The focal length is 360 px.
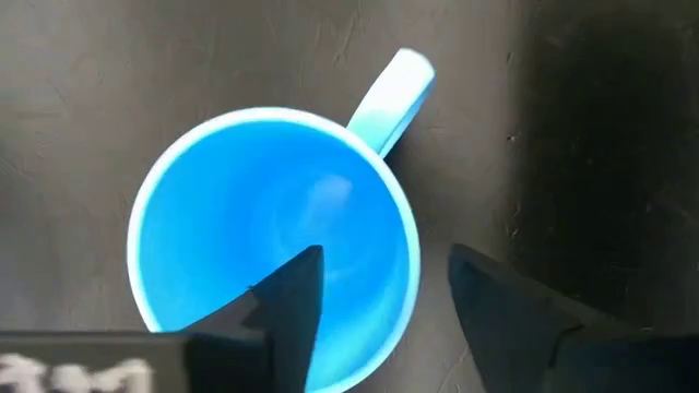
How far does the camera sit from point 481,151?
18.2 centimetres

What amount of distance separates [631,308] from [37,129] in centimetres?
34.6

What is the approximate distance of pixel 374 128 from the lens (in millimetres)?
108

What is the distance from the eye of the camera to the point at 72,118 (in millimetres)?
204

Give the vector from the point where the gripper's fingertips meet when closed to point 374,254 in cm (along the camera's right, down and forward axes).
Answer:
(0.1, 1.0, 7.0)

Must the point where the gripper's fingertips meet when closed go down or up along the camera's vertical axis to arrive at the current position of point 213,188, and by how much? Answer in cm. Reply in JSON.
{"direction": "up", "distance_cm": 2.2}

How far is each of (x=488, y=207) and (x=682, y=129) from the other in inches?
3.92

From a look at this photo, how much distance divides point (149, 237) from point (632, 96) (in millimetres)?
221

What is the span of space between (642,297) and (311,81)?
0.205 m

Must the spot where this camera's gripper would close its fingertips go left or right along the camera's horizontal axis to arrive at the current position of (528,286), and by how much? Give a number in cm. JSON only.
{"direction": "right", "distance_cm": 2.7}

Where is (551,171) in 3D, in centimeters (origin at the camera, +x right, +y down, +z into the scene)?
(10.3, -1.3, 17.9)

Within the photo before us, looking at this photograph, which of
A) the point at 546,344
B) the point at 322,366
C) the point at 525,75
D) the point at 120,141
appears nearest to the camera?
the point at 546,344

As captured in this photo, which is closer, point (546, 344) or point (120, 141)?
point (546, 344)

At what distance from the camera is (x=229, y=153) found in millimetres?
118

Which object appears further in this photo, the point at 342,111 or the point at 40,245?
the point at 40,245

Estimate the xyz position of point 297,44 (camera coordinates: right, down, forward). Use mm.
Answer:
(-28, -82, 188)

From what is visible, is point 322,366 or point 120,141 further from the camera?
point 120,141

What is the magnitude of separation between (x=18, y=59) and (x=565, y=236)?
322 mm

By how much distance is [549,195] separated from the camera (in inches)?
7.09

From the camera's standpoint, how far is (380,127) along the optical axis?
108mm

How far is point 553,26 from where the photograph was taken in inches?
6.86

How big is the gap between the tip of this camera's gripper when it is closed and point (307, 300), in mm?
34

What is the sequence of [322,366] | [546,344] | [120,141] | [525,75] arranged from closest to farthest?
[546,344] → [322,366] → [525,75] → [120,141]

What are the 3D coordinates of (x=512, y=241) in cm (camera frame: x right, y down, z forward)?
(8.5, 2.3, 18.4)

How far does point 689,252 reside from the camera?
0.175 metres

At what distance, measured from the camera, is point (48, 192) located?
0.209 m
